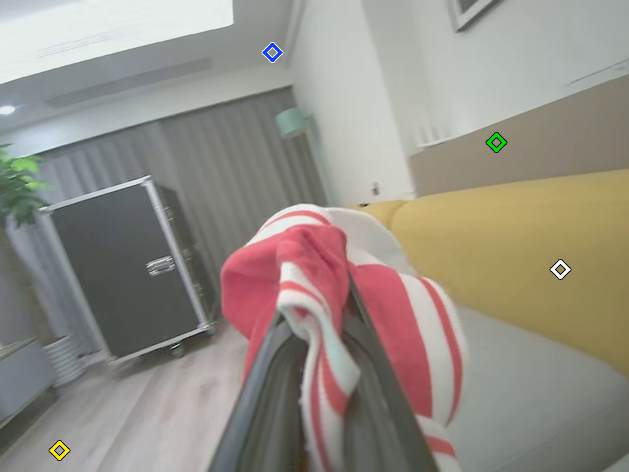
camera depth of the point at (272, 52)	11.4 feet
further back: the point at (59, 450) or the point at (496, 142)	The point at (59, 450)
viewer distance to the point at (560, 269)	2.4 feet
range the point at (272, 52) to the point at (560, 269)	11.7 feet
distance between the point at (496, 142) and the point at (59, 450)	8.3 feet
